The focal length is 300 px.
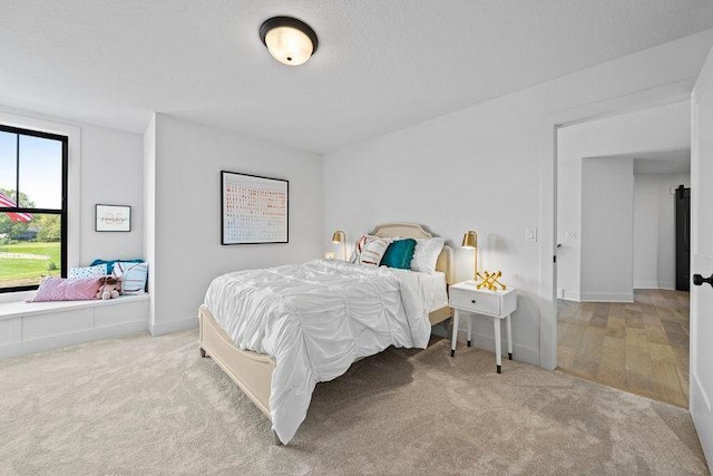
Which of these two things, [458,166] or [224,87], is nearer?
[224,87]

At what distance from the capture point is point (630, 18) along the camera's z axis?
1803 millimetres

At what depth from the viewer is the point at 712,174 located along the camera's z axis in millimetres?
1545

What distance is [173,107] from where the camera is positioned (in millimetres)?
3092

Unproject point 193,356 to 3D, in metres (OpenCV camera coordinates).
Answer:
(-1.48, 1.07, 2.76)

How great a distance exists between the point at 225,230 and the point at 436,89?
288 centimetres

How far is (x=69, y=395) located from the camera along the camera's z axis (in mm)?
2129

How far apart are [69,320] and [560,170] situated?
6.90 metres

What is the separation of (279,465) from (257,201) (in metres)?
3.23

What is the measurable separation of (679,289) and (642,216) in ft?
4.76

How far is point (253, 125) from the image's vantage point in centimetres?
363

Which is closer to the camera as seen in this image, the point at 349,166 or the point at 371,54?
the point at 371,54

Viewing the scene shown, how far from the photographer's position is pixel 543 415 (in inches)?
74.5

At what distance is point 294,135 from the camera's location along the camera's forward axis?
3.99 meters

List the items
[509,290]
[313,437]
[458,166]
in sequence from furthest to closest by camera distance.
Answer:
[458,166] > [509,290] > [313,437]

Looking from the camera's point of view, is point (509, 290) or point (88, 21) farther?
point (509, 290)

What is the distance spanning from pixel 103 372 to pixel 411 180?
343 centimetres

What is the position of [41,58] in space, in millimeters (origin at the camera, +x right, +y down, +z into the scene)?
(-2290, -1305, 2209)

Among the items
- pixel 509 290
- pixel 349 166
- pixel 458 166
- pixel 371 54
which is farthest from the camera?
pixel 349 166

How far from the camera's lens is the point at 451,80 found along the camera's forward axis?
2564mm

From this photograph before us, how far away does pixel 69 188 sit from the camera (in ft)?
11.6

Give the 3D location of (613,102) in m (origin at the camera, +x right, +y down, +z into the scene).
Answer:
(1.90, -1.01, 2.25)

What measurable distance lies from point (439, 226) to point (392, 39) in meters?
1.91
